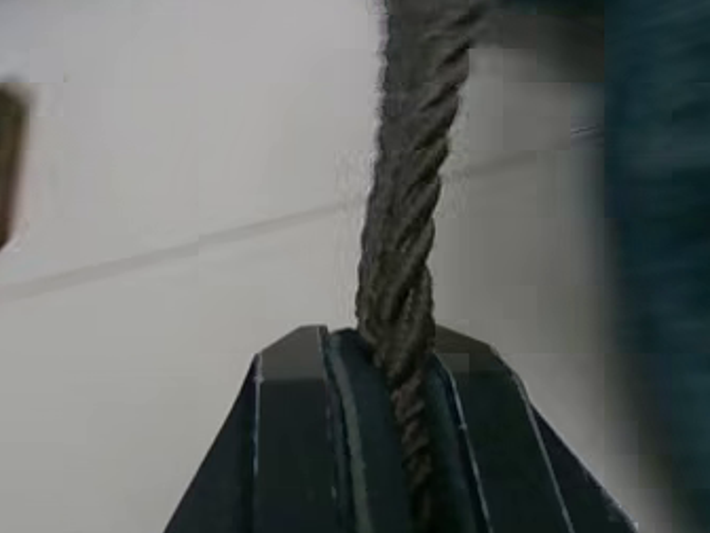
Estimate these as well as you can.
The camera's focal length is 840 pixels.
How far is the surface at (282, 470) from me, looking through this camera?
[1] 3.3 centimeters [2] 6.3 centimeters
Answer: [2]
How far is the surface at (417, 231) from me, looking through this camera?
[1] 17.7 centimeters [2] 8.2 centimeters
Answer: [2]
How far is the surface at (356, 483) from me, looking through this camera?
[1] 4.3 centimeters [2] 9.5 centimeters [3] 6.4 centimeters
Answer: [3]
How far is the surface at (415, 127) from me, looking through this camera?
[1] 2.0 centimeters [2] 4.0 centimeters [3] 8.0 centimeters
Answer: [3]
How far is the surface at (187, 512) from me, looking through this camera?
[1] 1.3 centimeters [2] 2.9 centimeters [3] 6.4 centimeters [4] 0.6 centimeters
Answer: [3]
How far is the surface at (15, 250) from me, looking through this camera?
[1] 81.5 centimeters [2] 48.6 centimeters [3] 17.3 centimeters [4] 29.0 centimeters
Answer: [4]
